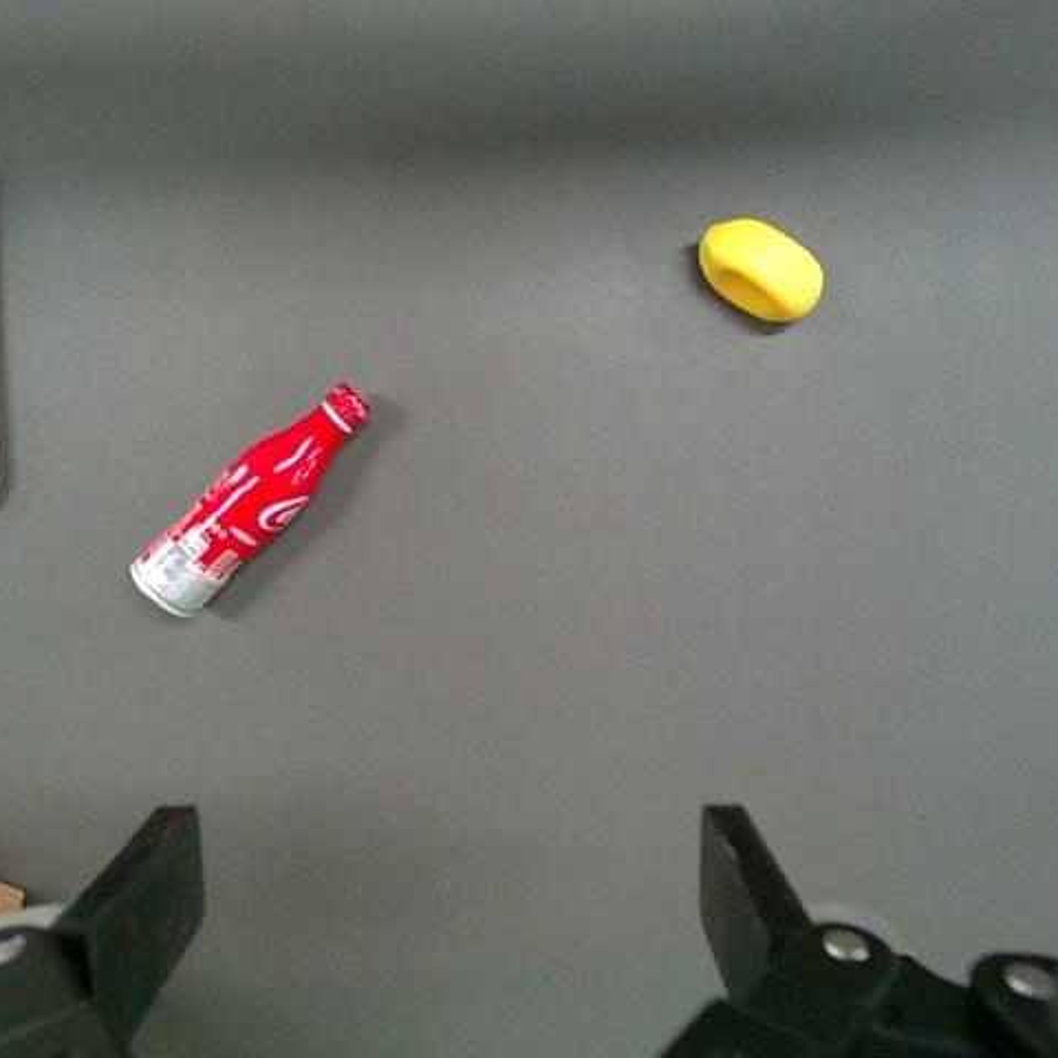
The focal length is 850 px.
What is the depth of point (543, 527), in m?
0.596
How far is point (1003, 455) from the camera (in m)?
0.595
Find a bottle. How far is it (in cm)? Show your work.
Position in the image: (267, 486)
Opposite edges: (153, 600), (358, 394)
Apparent size = √((358 − 153)² + (600 − 394)²) = 291 px
True size ≈ 19.4 cm
Depth = focal length × true size ÷ apparent size = 850 × 19.4 ÷ 291 = 56.7 cm
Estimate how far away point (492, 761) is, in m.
0.600
